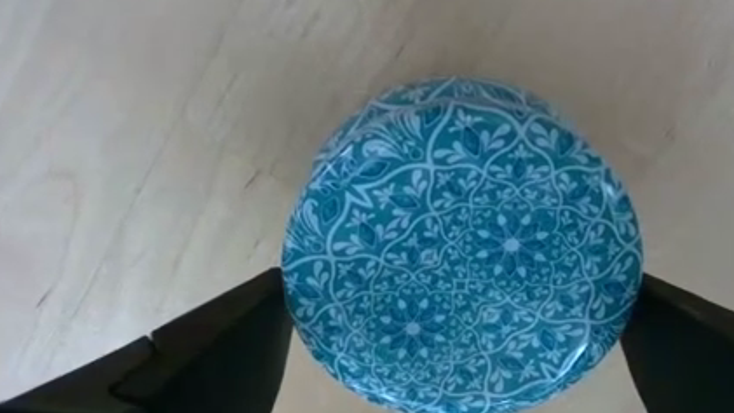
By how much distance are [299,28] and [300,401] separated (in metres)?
0.100

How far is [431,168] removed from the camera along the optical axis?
9.0 cm

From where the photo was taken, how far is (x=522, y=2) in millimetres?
115

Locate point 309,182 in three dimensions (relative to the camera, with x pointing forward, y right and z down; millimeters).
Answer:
(96, -10, -4)

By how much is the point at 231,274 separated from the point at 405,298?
6.2 cm

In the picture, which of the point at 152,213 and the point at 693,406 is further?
the point at 152,213

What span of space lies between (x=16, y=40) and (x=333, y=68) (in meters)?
0.069

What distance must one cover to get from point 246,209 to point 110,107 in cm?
3.8

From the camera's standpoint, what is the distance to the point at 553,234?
9.1 centimetres

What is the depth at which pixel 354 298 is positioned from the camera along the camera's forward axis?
3.86 inches

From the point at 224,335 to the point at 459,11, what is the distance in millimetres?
80

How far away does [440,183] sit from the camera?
90 mm

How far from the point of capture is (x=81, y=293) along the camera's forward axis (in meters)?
0.150

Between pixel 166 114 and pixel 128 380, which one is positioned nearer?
pixel 128 380

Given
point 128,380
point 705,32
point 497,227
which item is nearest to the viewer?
point 128,380

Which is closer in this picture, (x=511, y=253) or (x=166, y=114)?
(x=511, y=253)

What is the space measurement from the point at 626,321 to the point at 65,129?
0.127 m

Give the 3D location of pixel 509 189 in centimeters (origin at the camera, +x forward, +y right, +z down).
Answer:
(8.9, 2.3, -0.3)

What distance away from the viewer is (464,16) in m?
0.117

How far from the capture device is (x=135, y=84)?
127mm

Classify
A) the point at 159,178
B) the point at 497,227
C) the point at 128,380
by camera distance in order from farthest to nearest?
the point at 159,178 → the point at 497,227 → the point at 128,380

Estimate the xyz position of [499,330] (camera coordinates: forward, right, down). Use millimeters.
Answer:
(97, 23, 22)

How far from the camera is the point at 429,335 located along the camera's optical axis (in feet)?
0.325
